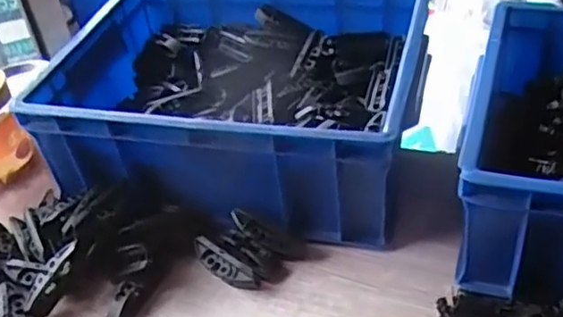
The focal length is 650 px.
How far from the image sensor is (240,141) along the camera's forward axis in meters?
0.523

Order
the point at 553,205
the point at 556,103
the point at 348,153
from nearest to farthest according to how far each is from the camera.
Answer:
the point at 553,205
the point at 348,153
the point at 556,103

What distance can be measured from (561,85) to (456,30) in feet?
1.189

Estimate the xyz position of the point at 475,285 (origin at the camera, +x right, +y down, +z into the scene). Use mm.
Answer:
(154, 101, 514)

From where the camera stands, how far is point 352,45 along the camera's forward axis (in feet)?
2.256

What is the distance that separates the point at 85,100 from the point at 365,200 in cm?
29.9

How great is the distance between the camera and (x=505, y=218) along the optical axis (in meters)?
0.460

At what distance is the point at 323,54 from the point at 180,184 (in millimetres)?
219

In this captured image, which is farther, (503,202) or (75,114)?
(75,114)

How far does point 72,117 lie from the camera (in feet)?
1.820

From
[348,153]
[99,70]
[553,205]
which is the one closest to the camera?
[553,205]

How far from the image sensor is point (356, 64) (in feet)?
2.225

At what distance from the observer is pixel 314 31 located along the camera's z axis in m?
0.701

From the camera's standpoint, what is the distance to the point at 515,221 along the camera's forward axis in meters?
0.456

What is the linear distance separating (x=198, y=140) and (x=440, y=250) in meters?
0.223

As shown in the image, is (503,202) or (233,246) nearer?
(503,202)

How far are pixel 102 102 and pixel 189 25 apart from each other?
0.145 metres

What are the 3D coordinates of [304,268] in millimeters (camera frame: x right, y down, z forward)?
(20, 94, 556)

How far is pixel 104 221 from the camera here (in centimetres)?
55.5

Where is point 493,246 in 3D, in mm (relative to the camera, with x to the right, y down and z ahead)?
(157, 65, 480)

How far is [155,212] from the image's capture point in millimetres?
575

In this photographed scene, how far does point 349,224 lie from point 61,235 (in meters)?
0.251
